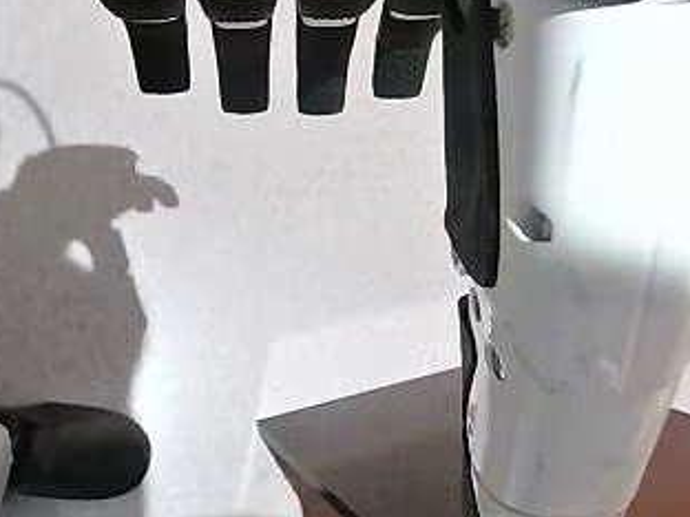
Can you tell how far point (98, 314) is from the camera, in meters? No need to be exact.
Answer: 0.57m
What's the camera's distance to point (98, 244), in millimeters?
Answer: 569mm
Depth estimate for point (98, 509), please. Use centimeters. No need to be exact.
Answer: 56cm
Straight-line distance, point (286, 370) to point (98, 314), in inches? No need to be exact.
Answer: 6in
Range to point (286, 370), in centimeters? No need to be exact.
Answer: 63cm
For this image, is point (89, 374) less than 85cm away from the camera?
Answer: yes
